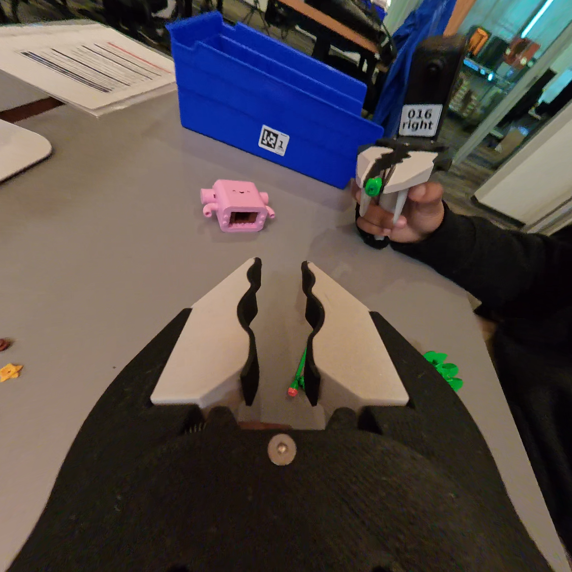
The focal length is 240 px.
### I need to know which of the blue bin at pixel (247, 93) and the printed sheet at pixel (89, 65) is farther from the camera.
the printed sheet

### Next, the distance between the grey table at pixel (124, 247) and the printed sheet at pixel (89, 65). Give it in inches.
about 14.7 in

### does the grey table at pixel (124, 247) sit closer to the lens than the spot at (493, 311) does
yes

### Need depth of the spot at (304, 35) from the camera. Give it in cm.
about 430.9 cm

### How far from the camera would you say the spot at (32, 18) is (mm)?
about 1708 mm

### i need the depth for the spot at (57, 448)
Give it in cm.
about 12.8 cm

